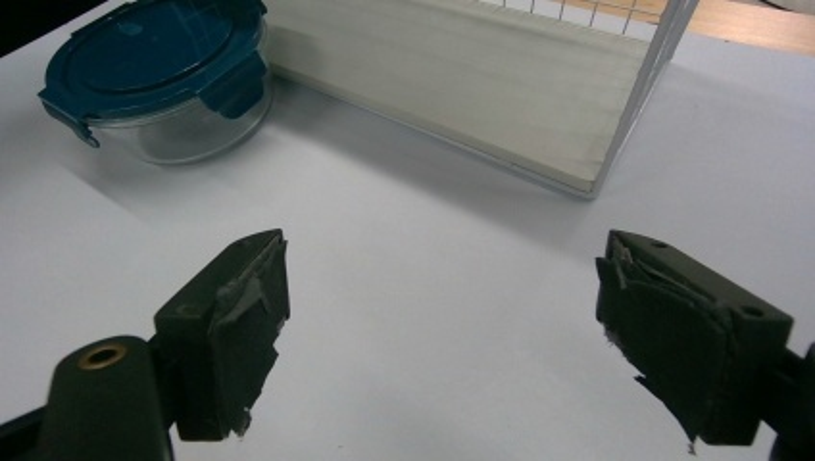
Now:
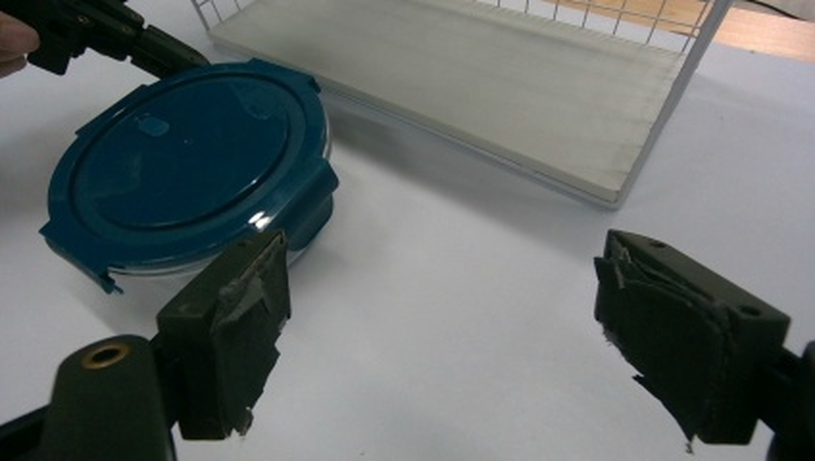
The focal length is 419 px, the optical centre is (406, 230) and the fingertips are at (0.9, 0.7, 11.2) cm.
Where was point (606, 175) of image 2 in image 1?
[581, 166]
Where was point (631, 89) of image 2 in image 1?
[607, 80]
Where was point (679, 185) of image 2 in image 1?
[654, 174]
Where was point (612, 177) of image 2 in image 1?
[587, 168]
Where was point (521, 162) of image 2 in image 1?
[497, 154]
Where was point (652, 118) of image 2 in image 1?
[623, 107]
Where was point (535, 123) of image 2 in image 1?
[512, 116]
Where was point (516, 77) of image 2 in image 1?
[493, 71]
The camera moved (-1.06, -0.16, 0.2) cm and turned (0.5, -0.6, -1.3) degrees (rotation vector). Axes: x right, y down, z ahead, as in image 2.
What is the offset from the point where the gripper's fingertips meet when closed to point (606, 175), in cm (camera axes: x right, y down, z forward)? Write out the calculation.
Match in image 1: (581, 166)
Lens distortion: small
With the camera's turn undone = (581, 166) rotated by (-0.5, 0.6, 1.3) degrees = (587, 174)
Disparity in x = 587 - 606 = -19 px
Pixels from centre = 587 - 406 = 181 px
Depth = (focal length * move right - pixels from centre * move ahead) / disparity = (419 * (-1.06) - 181 * 0.2) / (-19) = (-444.14 - 36.2) / (-19) = -480.34 / (-19) = 25.3 cm
Right of the camera = (x - centre x) * depth / focal length = (606 - 406) * 25.3 / 419 = 12.1 cm
Down from the camera = (y - centre y) * depth / focal length = (175 - 230) * 25.3 / 419 = -3.3 cm
Offset = (right, down, depth) - fingertips = (12.1, -3.3, 25.3) - (0.9, 0.7, 11.2) = (11.2, -4.0, 14.1) cm
Would closing now pinch that exact spot? no
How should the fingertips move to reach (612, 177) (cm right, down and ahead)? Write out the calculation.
Match in image 1: (587, 168)
Lens distortion: small
With the camera's turn undone = (587, 168) rotated by (-0.5, 0.6, 1.3) degrees = (593, 176)
Disparity in x = 593 - 612 = -19 px
Pixels from centre = 593 - 406 = 187 px
Depth = (focal length * move right - pixels from centre * move ahead) / disparity = (419 * (-1.06) - 187 * 0.2) / (-19) = (-444.14 - 37.4) / (-19) = -481.54 / (-19) = 25.3 cm
Right of the camera = (x - centre x) * depth / focal length = (612 - 406) * 25.3 / 419 = 12.4 cm
Down from the camera = (y - centre y) * depth / focal length = (177 - 230) * 25.3 / 419 = -3.2 cm
Offset = (right, down, depth) - fingertips = (12.4, -3.2, 25.3) - (0.9, 0.7, 11.2) = (11.5, -3.9, 14.1) cm
Would closing now pinch that exact spot? no
